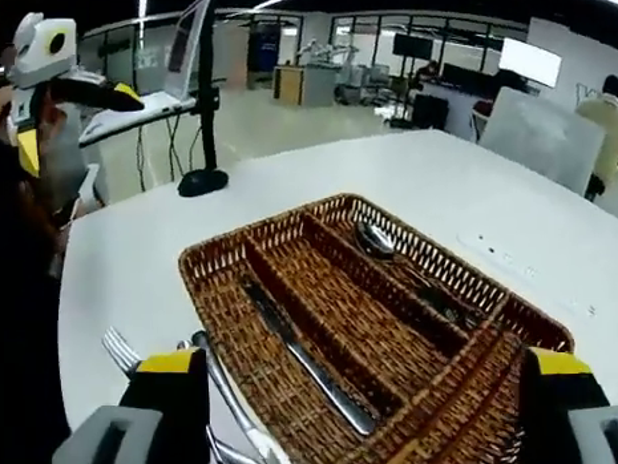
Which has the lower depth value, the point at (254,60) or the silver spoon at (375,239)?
The silver spoon at (375,239) is closer to the camera.

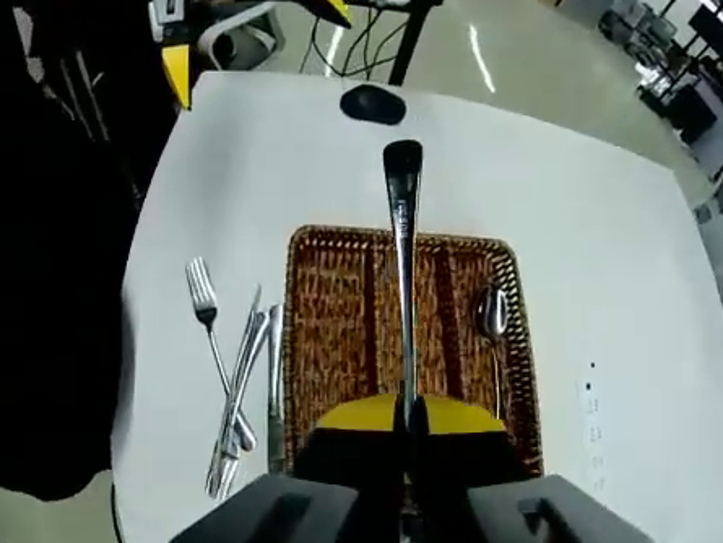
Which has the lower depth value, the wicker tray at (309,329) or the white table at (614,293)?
The wicker tray is closer to the camera.

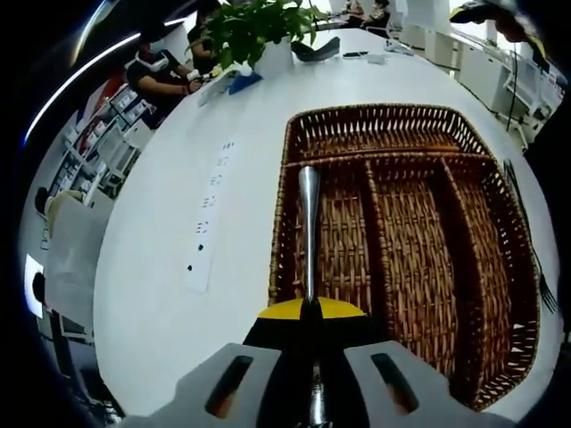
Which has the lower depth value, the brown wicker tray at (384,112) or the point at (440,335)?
The point at (440,335) is closer to the camera.

